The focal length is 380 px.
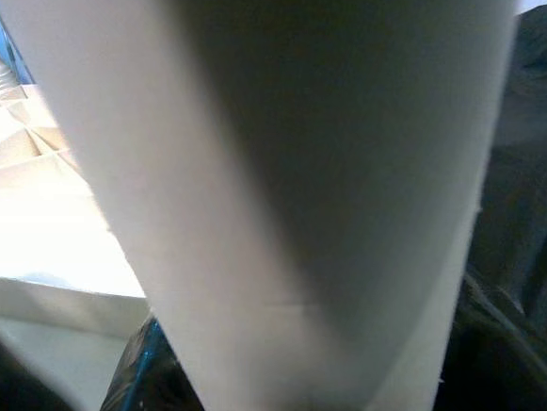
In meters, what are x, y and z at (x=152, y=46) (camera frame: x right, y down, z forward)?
(-0.013, -0.017, 0.041)

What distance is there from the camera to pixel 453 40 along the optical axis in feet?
0.135

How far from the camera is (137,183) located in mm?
50

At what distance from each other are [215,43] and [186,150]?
1.3 cm

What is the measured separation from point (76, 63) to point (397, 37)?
0.117 feet

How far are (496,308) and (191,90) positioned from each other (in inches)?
2.30

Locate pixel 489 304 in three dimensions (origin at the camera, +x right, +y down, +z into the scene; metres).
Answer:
(0.035, 0.016, 0.064)

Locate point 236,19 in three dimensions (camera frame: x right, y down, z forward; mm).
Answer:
(-4, -19, 38)

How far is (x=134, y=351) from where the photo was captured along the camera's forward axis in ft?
0.210

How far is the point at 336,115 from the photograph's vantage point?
0.042 meters

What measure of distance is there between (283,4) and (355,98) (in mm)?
12

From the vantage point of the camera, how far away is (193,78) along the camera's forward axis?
0.041 meters

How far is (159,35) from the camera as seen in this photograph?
4.0 cm

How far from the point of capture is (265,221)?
0.047 metres

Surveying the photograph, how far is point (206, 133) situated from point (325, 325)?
0.104 ft

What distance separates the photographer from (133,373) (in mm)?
59

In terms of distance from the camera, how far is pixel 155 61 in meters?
0.042
